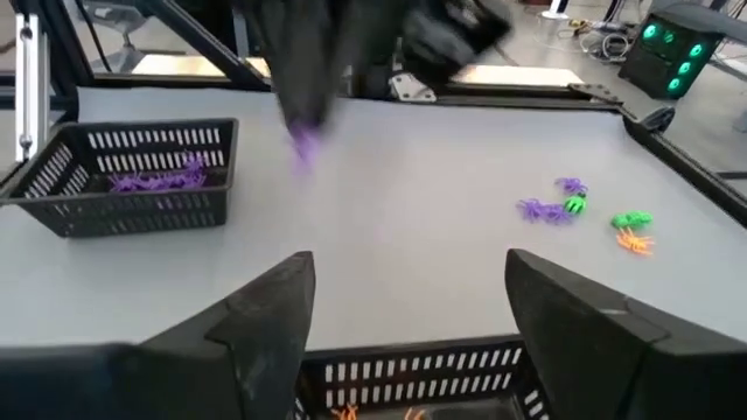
**Question:** State whether the fingertips appear to the right or left of the purple spider at (572, 184) in the image.
[A] left [B] right
**Answer:** A

**Question:** Can you tell if your hand is to the left of the orange spider at (634, 243)?
[A] No [B] Yes
**Answer:** B

**Question:** Determine whether a 100 mm forward translation of the gripper moves the fingertips beyond the point level with the orange spider at (634, 243).
[A] No [B] Yes
**Answer:** A

